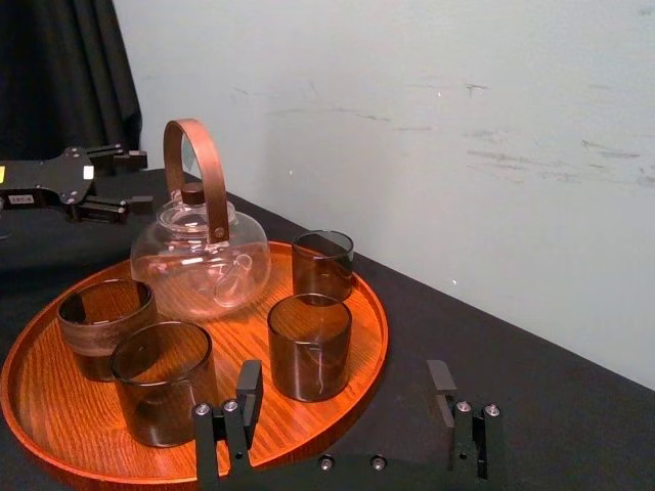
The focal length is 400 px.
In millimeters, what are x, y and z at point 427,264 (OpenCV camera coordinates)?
(126, 16, 519)

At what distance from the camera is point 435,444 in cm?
30.0

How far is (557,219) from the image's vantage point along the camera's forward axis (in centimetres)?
38.9

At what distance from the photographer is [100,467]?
267mm

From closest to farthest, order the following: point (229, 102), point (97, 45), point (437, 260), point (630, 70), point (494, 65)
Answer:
point (630, 70) < point (494, 65) < point (437, 260) < point (229, 102) < point (97, 45)

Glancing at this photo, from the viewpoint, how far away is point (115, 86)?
1038 millimetres

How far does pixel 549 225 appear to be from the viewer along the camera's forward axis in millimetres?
396

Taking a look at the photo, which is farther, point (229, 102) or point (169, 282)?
point (229, 102)

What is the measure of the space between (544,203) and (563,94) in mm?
100

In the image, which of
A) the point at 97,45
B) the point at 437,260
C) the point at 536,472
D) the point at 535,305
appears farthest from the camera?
the point at 97,45

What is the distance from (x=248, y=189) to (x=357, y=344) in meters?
0.486

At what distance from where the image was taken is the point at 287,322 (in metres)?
0.346

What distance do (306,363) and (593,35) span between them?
1.151 feet

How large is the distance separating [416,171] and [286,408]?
12.35 inches

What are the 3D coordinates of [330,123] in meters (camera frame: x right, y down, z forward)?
(0.001, -0.183, 0.573)

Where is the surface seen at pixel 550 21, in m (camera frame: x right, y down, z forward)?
(0.190, -0.199, 0.344)

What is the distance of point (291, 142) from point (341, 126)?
0.120 m

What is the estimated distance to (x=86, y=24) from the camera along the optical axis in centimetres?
95.2

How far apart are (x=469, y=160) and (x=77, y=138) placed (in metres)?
1.036

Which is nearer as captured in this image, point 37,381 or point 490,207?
point 37,381

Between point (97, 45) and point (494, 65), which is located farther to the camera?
point (97, 45)

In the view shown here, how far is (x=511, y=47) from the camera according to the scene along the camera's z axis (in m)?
0.372

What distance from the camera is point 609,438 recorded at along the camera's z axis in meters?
0.309
